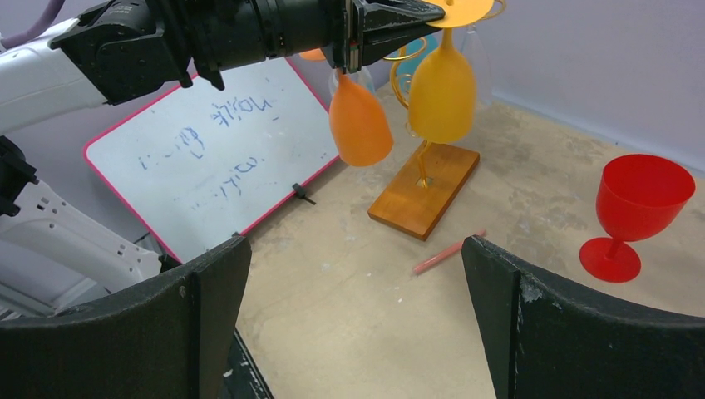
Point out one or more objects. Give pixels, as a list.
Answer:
- orange glass (359, 125)

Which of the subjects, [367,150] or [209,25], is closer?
[209,25]

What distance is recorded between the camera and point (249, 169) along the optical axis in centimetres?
71.1

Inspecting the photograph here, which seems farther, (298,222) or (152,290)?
(298,222)

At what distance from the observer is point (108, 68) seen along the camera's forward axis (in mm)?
273

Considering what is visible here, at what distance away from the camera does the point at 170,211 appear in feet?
2.177

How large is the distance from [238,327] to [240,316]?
0.81 inches

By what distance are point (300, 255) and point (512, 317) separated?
0.590 m

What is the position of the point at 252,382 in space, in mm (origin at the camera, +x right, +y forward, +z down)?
(-160, 537, 266)

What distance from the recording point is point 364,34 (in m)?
0.303

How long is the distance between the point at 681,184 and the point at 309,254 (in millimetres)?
535

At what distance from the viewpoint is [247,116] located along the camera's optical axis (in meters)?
0.715

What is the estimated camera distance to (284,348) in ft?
1.844

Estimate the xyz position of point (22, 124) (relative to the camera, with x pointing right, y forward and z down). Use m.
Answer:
(-0.287, 0.304, -0.069)

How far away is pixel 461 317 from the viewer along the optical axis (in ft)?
1.704

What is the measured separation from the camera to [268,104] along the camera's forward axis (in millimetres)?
730

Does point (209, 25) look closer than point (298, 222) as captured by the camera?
Yes

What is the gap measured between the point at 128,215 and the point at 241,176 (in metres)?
0.287
